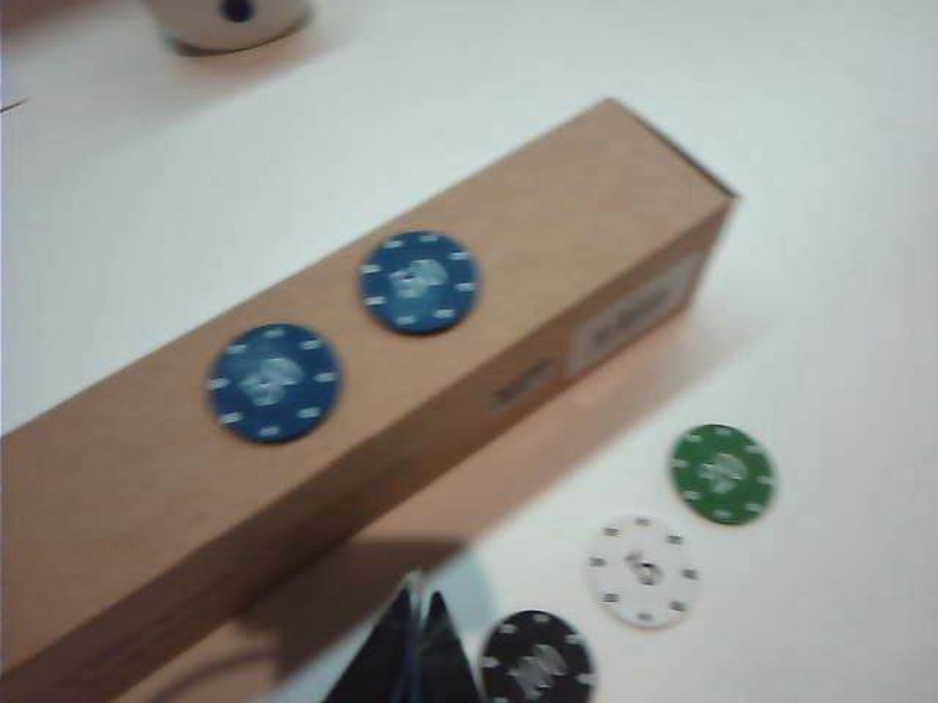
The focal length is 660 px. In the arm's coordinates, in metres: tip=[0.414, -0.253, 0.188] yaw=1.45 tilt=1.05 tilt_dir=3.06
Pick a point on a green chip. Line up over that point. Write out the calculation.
Green chip: pixel (721, 470)
Where the gripper would land: (480, 697)
Gap right in the image: about 0.090 m
Gap up in the image: about 0.078 m
Image right, in the arm's axes = (cos(yaw), sin(yaw)) = (cos(1.45), sin(1.45)) = (0.121, 0.993)
Image up, in the arm's axes = (-sin(yaw), cos(yaw)) = (-0.993, 0.121)
Move = gap right * image right + gap up * image up = 0.090 * (0.121, 0.993) + 0.078 * (-0.993, 0.121) = (-0.067, 0.099) m
Target = tip + move = (0.414, -0.253) + (-0.067, 0.099) = (0.347, -0.154) m
Distance to move = sqrt((-0.067)^2 + 0.099^2) = 0.120 m
Already lined up (within 0.02 m)? 0.120 >= 0.02, so no
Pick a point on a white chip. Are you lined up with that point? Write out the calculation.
White chip: pixel (641, 568)
Where the gripper would land: (480, 697)
Gap right in the image: about 0.056 m
Gap up in the image: about 0.042 m
Image right, in the arm's axes = (cos(yaw), sin(yaw)) = (cos(1.45), sin(1.45)) = (0.121, 0.993)
Image up, in the arm's axes = (-sin(yaw), cos(yaw)) = (-0.993, 0.121)
Move = gap right * image right + gap up * image up = 0.056 * (0.121, 0.993) + 0.042 * (-0.993, 0.121) = (-0.035, 0.061) m
Target = tip + move = (0.414, -0.253) + (-0.035, 0.061) = (0.379, -0.192) m
Distance to move = sqrt((-0.035)^2 + 0.061^2) = 0.070 m
Lined up (within 0.02 m)? 0.070 >= 0.02, so no
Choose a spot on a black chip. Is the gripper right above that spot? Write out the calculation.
Black chip: pixel (540, 655)
Where the gripper would land: (480, 697)
Gap right in the image: about 0.020 m
Gap up in the image: about 0.013 m
Image right, in the arm's axes = (cos(yaw), sin(yaw)) = (cos(1.45), sin(1.45)) = (0.121, 0.993)
Image up, in the arm's axes = (-sin(yaw), cos(yaw)) = (-0.993, 0.121)
Move = gap right * image right + gap up * image up = 0.020 * (0.121, 0.993) + 0.013 * (-0.993, 0.121) = (-0.010, 0.021) m
Target = tip + move = (0.414, -0.253) + (-0.010, 0.021) = (0.404, -0.232) m
Distance to move = sqrt((-0.010)^2 + 0.021^2) = 0.023 m
Lined up (within 0.02 m)? 0.023 >= 0.02, so no
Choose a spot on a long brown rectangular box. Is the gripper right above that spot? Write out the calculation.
Long brown rectangular box: pixel (573, 192)
Where the gripper would land: (480, 697)
Gap right in the image: about 0.034 m
Gap up in the image: about 0.152 m
Image right, in the arm's axes = (cos(yaw), sin(yaw)) = (cos(1.45), sin(1.45)) = (0.121, 0.993)
Image up, in the arm's axes = (-sin(yaw), cos(yaw)) = (-0.993, 0.121)
Move = gap right * image right + gap up * image up = 0.034 * (0.121, 0.993) + 0.152 * (-0.993, 0.121) = (-0.147, 0.052) m
Target = tip + move = (0.414, -0.253) + (-0.147, 0.052) = (0.267, -0.201) m
Distance to move = sqrt((-0.147)^2 + 0.052^2) = 0.156 m
Lined up (within 0.02 m)? 0.156 >= 0.02, so no
